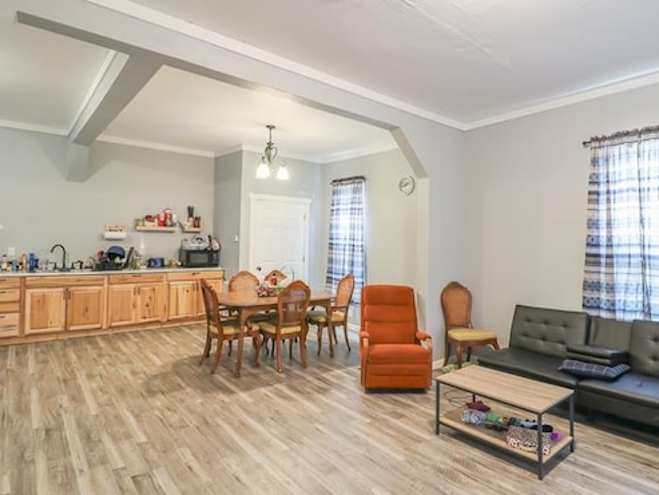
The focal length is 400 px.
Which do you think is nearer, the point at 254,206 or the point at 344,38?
the point at 344,38

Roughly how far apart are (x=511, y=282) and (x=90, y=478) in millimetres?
4021

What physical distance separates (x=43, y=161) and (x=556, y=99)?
22.3 ft

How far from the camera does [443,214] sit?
15.1 ft

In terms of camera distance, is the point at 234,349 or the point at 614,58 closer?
the point at 614,58

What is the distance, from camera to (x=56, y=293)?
18.8ft

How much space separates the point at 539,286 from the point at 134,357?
468 centimetres

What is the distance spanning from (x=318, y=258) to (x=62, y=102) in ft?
13.9

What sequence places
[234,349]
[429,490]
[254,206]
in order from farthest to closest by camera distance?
[254,206]
[234,349]
[429,490]

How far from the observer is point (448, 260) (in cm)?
466

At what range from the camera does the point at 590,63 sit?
3.14 m

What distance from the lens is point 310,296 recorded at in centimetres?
489

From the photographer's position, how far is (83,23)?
2432mm

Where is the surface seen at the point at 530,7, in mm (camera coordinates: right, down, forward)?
(1258, -1502, 2402)

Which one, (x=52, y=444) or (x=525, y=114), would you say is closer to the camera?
(x=52, y=444)

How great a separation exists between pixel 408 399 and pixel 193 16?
11.4ft

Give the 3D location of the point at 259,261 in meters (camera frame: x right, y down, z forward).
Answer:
(-1.13, 0.23, 6.81)

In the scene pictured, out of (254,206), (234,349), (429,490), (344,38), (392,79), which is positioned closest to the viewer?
(429,490)

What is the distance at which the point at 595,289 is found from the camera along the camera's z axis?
11.9ft

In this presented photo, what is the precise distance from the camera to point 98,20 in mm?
2478

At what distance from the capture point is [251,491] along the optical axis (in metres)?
2.36

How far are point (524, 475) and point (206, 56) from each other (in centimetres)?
345

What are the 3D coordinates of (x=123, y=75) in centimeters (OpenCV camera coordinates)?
(-153, -129, 315)
